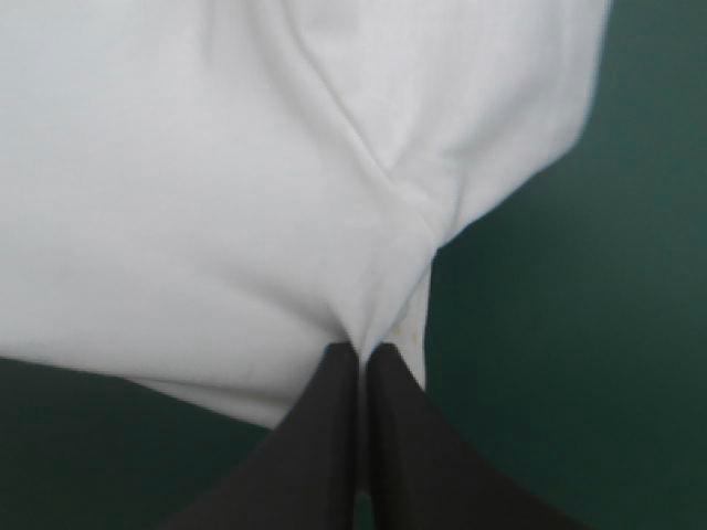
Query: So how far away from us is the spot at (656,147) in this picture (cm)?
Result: 17 centimetres
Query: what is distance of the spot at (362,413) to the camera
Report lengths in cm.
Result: 11 centimetres
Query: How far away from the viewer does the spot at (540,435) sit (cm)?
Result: 20 centimetres
